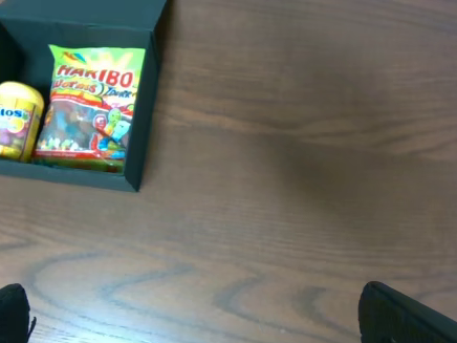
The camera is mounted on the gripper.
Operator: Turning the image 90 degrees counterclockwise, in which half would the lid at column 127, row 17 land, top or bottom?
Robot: bottom
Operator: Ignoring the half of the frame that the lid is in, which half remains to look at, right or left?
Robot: right
